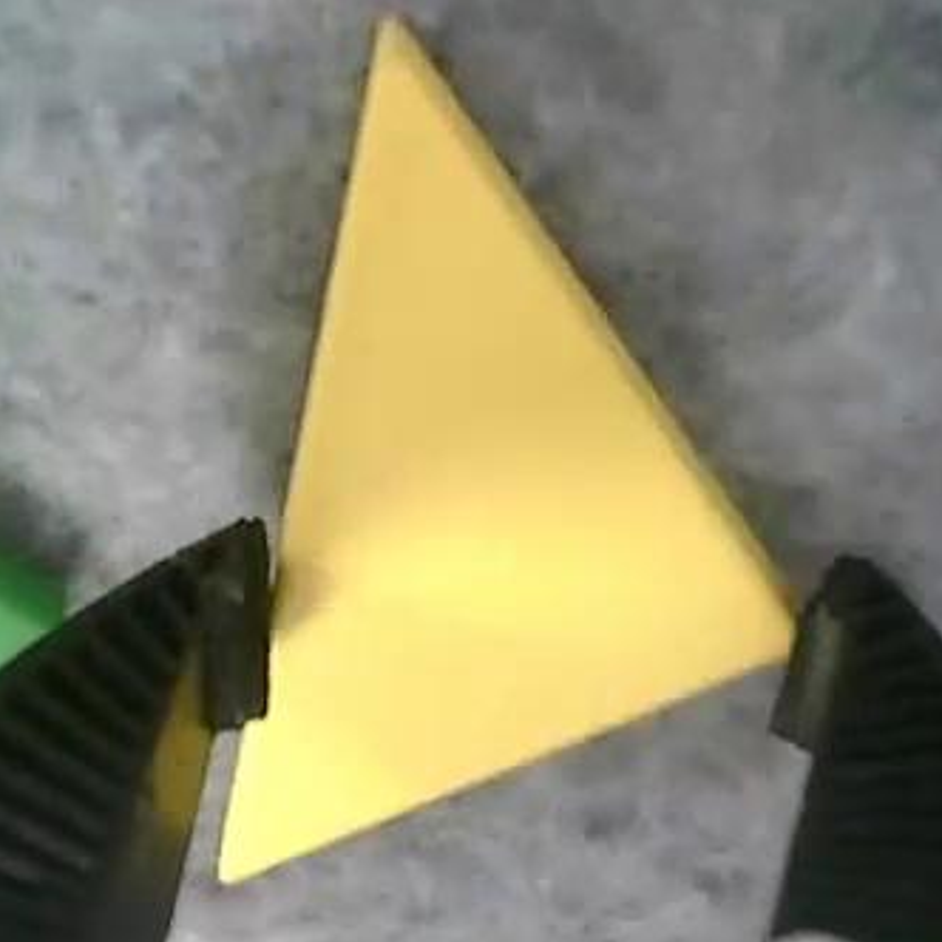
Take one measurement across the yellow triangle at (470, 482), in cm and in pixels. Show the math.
Real size ≈ 4.1 cm
Edges: (300, 450), (751, 536)
Size in the image = sqrt((751 - 300)^2 + (536 - 450)^2) = 459 px
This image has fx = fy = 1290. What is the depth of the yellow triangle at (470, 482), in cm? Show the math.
Depth = focal length * real size / size in the image = 1290 * 4.1 / 459 = 11.5 cm
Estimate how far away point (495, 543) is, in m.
0.11
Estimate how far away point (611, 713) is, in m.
0.12
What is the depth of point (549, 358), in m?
0.10
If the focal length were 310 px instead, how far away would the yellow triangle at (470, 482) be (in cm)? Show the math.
Depth = focal length * real size / size in the image = 310 * 4.1 / 459 = 2.8 cm
